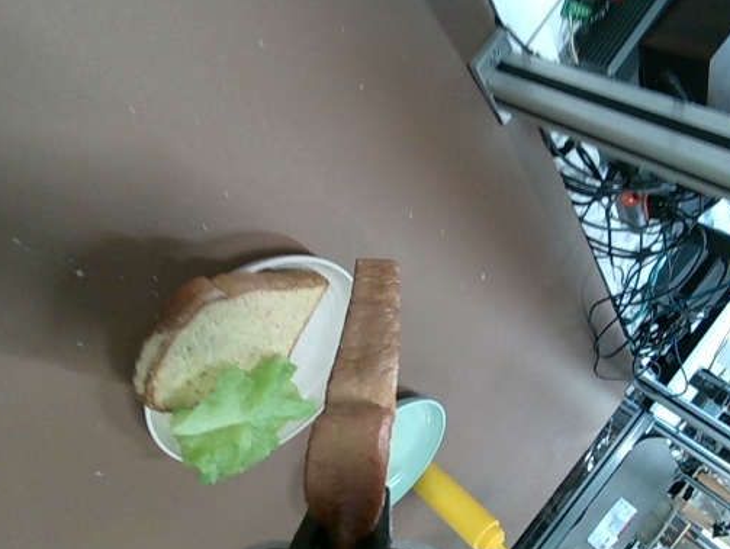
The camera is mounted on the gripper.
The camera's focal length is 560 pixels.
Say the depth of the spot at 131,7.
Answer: about 29.2 cm
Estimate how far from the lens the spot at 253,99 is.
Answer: about 35.9 cm
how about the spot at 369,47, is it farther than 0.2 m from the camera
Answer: yes
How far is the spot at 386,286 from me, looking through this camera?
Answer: about 17.8 cm
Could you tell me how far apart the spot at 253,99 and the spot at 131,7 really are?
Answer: about 8.6 cm
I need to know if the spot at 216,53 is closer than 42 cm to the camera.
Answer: yes
